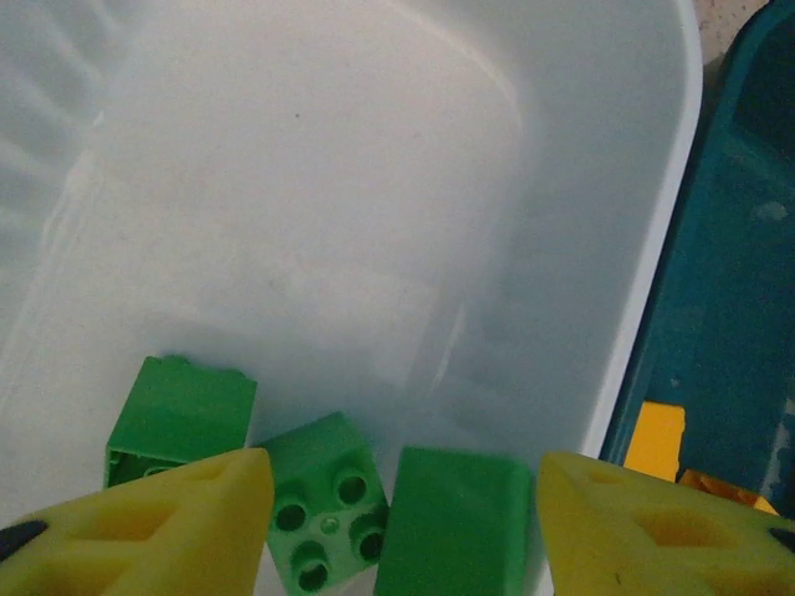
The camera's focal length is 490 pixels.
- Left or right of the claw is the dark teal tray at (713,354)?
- right
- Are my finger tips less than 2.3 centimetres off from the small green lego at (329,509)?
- no
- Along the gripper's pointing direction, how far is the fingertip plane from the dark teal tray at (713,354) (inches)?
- Roughly 4.3 inches ahead of the tips.
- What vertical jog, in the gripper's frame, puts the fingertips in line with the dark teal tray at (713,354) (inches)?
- It's 1.7 inches down in the gripper's frame.
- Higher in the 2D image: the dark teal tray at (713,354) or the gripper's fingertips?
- In the 2D image, the dark teal tray at (713,354) appears higher than the gripper's fingertips.
